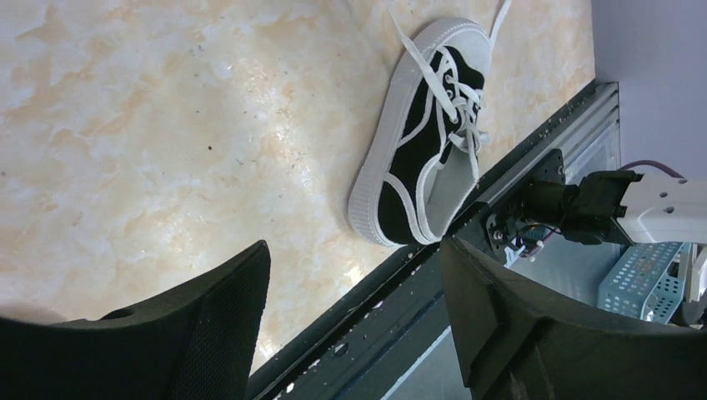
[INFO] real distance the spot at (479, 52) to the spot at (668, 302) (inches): 36.2
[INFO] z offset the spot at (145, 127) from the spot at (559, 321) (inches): 7.2
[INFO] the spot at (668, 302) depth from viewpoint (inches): 34.8
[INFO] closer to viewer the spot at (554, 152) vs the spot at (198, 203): spot at (198, 203)
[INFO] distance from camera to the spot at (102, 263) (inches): 9.9
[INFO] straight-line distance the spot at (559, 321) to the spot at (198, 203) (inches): 10.6
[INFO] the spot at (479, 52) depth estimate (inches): 14.4
